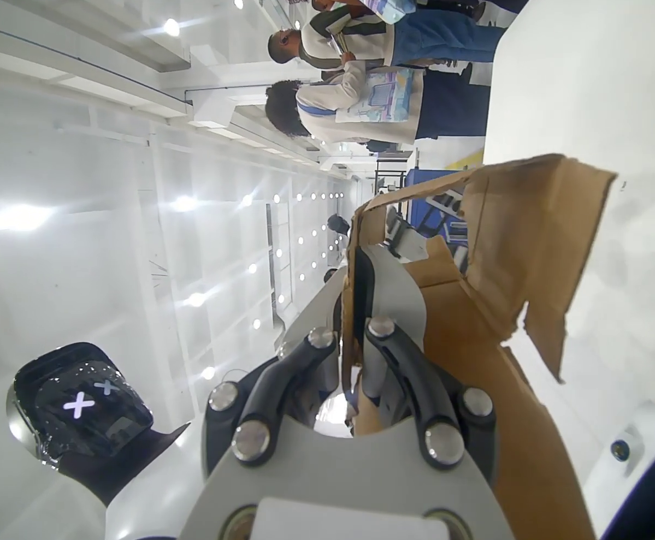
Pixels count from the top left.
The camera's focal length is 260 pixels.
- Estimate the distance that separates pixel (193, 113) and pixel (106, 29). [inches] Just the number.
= 56
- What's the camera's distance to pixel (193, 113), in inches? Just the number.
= 164
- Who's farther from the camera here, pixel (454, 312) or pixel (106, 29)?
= pixel (106, 29)
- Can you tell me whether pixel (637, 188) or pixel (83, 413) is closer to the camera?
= pixel (637, 188)
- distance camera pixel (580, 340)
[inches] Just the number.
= 13
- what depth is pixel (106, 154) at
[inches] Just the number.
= 136
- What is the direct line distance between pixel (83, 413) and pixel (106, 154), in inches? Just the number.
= 171
